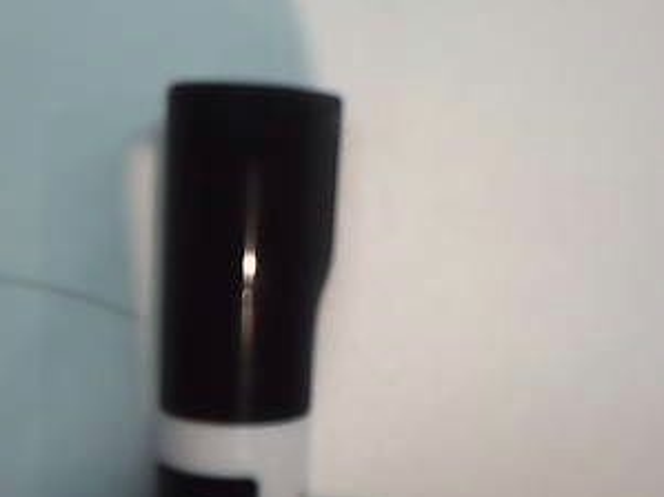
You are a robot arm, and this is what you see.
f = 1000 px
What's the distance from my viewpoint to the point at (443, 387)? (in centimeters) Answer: Close to 10.1 cm.
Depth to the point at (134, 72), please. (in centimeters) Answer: Close to 9.3 cm.
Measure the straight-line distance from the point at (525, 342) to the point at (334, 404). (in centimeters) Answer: Best guess: 2.0 cm.
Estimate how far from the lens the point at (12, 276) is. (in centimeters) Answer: It's roughly 9.4 cm from the lens.
